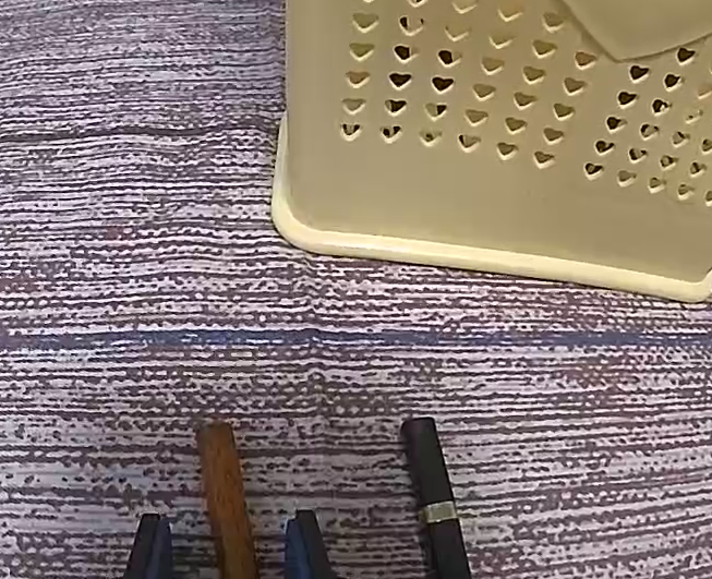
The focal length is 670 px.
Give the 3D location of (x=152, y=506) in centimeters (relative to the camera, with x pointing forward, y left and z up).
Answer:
(12.4, 4.0, -4.3)

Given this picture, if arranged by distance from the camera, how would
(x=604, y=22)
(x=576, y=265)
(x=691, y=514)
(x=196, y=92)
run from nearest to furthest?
(x=604, y=22) → (x=691, y=514) → (x=576, y=265) → (x=196, y=92)

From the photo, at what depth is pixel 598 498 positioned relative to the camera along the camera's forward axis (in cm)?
13.9

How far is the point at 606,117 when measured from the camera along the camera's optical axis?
135 mm

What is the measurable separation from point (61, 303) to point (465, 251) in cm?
10.2

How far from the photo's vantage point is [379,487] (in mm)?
134

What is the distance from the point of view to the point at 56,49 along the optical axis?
0.712ft

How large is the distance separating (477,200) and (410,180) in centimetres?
1.7

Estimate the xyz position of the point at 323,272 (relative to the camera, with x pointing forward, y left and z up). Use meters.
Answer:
(0.167, 0.008, 0.004)

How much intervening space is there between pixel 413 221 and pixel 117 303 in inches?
2.95

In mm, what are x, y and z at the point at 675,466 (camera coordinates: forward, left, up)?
(148, -80, -40)

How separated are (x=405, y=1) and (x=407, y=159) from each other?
41 millimetres

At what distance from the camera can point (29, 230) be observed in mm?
163

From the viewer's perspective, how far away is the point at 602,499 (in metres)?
0.139

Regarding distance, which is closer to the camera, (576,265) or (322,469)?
(322,469)

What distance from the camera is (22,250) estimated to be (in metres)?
0.158

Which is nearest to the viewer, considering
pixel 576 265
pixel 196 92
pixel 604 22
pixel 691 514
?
pixel 604 22

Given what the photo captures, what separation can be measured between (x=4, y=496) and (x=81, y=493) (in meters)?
0.017

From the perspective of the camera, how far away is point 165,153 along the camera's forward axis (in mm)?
187

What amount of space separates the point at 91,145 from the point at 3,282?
0.054 metres

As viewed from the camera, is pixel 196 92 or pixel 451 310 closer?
pixel 451 310

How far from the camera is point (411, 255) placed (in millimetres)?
170

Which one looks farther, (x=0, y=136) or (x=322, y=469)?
(x=0, y=136)
